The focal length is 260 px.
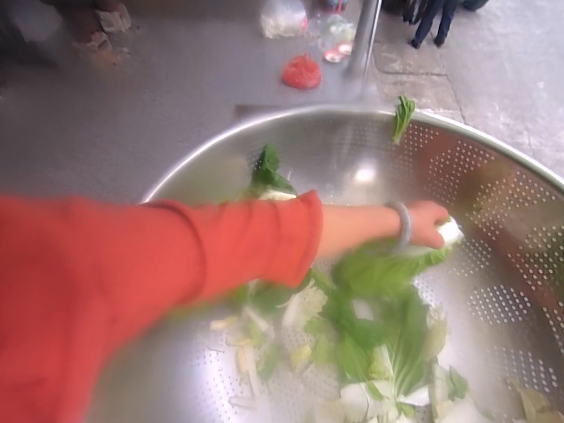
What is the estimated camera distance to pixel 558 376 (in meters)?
0.35

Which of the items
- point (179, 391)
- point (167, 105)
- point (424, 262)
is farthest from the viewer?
point (167, 105)

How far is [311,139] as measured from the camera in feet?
1.68

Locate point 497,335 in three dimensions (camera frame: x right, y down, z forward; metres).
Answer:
(0.349, 0.202, 0.414)

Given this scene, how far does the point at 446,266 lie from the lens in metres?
0.48

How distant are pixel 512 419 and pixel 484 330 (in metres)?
0.12

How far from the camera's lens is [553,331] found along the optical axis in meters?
0.38

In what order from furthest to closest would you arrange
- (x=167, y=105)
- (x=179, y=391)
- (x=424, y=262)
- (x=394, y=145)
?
(x=167, y=105), (x=394, y=145), (x=424, y=262), (x=179, y=391)

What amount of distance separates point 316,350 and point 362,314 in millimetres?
96

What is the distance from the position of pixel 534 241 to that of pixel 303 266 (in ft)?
1.34

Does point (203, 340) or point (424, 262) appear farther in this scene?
point (424, 262)

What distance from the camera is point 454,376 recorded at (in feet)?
1.26

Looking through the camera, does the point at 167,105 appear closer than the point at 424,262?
No

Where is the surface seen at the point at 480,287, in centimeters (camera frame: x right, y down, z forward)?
(35.0, 13.5, 45.0)

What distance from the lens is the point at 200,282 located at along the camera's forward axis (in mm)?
217

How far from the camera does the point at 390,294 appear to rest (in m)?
0.42

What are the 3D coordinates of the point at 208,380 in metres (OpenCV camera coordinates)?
(-0.103, 0.238, 0.359)

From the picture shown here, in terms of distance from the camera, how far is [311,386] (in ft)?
1.26

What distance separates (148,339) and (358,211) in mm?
323

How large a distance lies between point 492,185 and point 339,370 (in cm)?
40.8

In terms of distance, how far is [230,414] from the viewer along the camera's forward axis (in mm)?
345

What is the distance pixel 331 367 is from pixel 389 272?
0.18 m

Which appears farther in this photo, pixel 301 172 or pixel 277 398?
pixel 301 172
